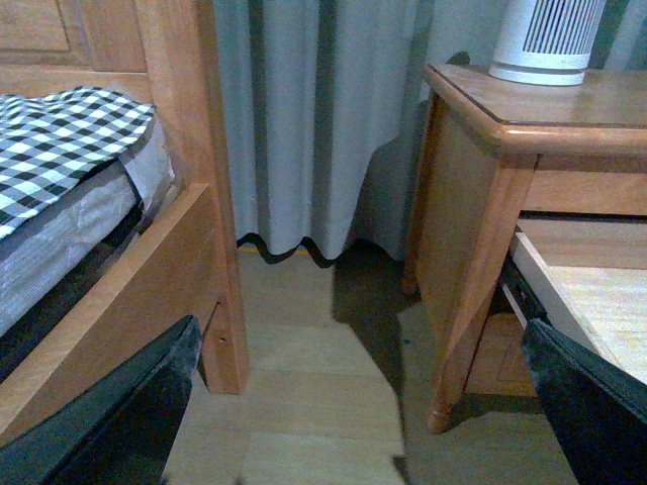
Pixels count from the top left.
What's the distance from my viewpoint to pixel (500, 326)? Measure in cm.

About 49.9 cm

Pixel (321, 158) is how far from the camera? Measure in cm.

About 88.1 cm

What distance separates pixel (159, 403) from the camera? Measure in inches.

About 3.2 in

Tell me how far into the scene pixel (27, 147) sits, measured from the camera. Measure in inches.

About 11.4 in

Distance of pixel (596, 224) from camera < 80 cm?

Yes

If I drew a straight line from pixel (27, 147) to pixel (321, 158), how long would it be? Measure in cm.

About 64.0 cm

